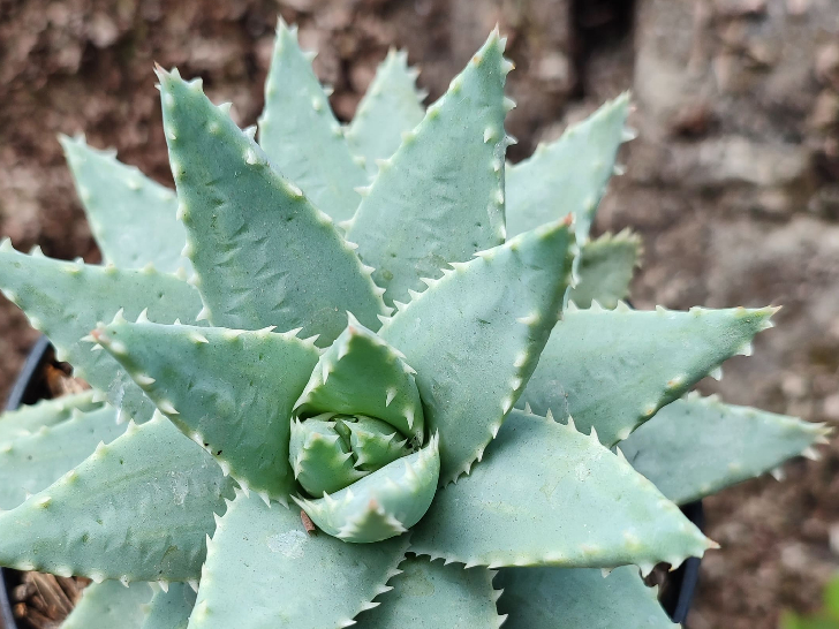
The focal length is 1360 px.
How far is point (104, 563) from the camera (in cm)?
21.9
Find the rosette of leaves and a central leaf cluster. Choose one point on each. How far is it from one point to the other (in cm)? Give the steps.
Rosette of leaves: pixel (357, 457), depth: about 22.1 cm
Central leaf cluster: pixel (362, 441), depth: about 22.0 cm
Gap across the image: about 0.3 cm
Depth gap = 22.1 - 22.0 = 0.1 cm
Total distance = sqrt(gap across the image^2 + depth gap^2) = sqrt(0.3^2 + 0.1^2) = 0.3 cm
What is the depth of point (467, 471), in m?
0.223
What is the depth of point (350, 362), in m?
0.213
